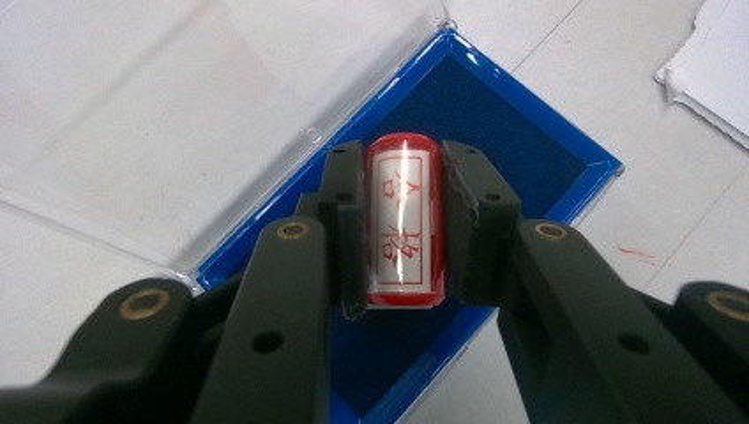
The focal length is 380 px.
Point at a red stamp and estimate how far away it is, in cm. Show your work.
Location: (401, 232)
Endpoints: (403, 133), (405, 308)
Size in pixels = sqrt((405 - 403)^2 + (308 - 133)^2) = 175 px
Real size ≈ 4.8 cm
Distance = focal length * real size / size in pixels = 380 * 4.8 / 175 = 10.4 cm
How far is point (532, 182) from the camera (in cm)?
13.5
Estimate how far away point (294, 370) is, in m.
0.050
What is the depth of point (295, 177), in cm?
13.5
